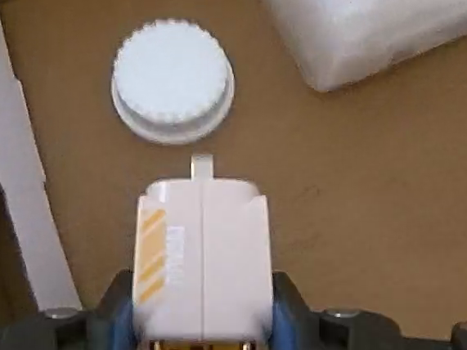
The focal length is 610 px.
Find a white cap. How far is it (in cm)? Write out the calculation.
Position in the image: (170, 85)
Edges: (172, 20), (172, 144)
Span in the image = 144 − 20 = 124 px
Physical span ≈ 4.0 cm
Distance from the camera = focal length × physical span ÷ span in the image = 610 × 4.0 ÷ 124 = 19.7 cm
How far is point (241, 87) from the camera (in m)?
0.209
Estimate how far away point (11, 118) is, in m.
0.188
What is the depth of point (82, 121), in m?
0.204
